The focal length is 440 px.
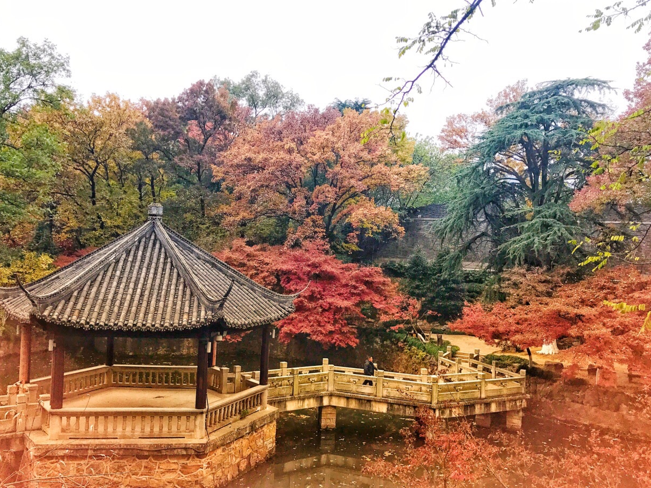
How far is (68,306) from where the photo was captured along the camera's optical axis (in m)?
7.22

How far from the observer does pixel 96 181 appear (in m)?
22.1

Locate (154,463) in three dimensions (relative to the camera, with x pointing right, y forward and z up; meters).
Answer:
(-2.92, 7.39, -3.73)

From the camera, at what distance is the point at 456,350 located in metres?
16.6

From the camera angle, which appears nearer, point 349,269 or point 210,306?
point 210,306

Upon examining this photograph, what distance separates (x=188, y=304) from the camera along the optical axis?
25.2ft

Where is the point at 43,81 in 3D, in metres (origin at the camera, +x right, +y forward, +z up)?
(-10.52, 16.12, 6.05)

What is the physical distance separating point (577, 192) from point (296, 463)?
45.3ft

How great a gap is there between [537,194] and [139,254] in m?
15.9

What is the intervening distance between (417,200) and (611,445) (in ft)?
78.6

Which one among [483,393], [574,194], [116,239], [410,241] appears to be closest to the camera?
[116,239]

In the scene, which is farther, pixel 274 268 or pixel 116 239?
pixel 274 268

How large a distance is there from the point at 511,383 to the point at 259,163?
13.0 m

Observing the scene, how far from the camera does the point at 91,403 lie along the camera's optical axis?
8.88 m

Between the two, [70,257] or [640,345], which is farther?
[70,257]

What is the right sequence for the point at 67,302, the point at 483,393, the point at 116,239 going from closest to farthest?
the point at 67,302 → the point at 116,239 → the point at 483,393

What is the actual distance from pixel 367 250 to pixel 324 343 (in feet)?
40.9

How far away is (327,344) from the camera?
63.6ft

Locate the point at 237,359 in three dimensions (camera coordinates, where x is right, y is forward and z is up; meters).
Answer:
(-4.17, 20.65, -5.46)

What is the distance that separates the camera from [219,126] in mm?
25087

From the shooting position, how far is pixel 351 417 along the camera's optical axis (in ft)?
42.1

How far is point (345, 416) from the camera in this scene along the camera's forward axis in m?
12.9

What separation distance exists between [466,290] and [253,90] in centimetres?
2113
